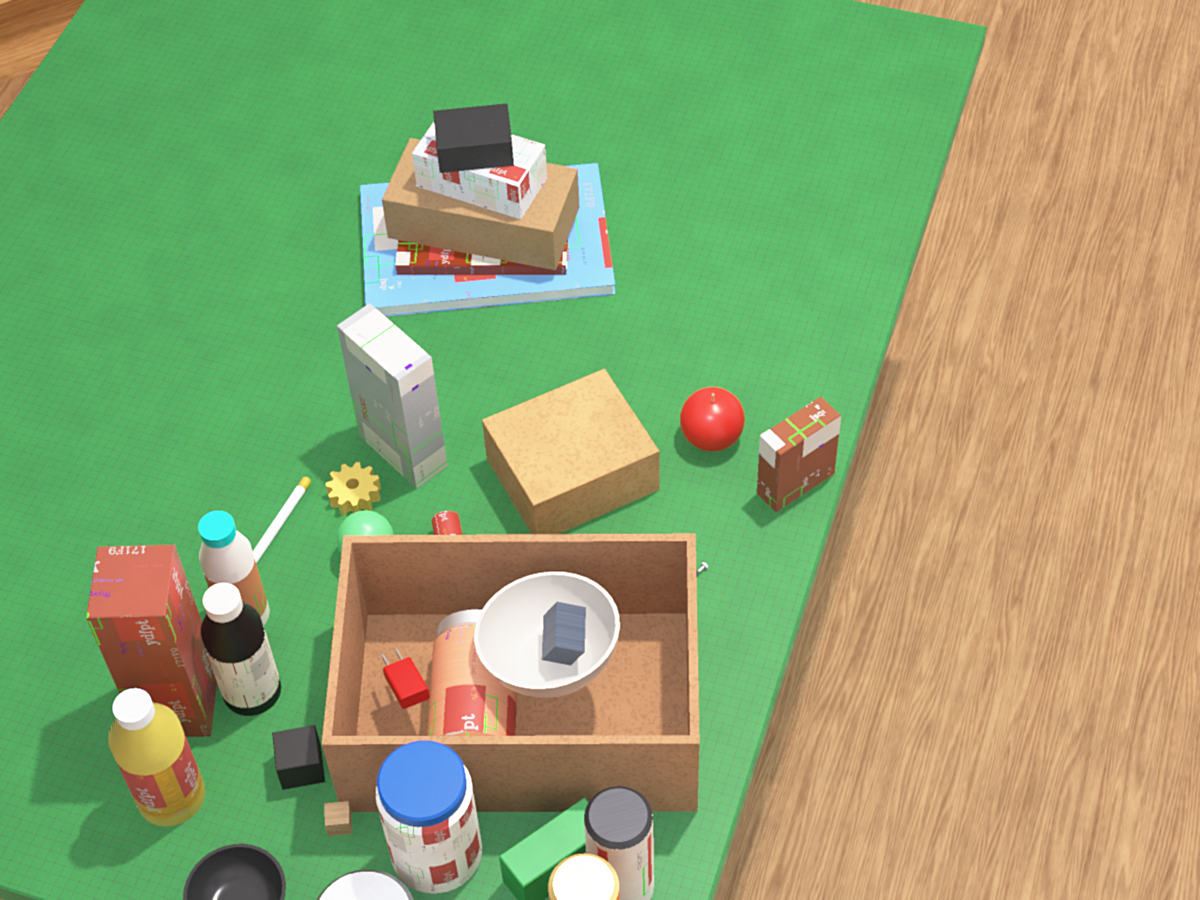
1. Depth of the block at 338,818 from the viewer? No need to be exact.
Close to 6 feet.
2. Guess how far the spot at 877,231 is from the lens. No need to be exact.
7 feet from the camera.
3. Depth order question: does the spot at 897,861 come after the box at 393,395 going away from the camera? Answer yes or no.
Yes
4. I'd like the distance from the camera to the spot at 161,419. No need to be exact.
6 feet, roughly.
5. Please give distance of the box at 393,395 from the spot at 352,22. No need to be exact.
Straight line: 2 feet.
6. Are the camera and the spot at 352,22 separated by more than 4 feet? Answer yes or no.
Yes
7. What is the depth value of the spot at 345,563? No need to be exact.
Looks like 6 feet.
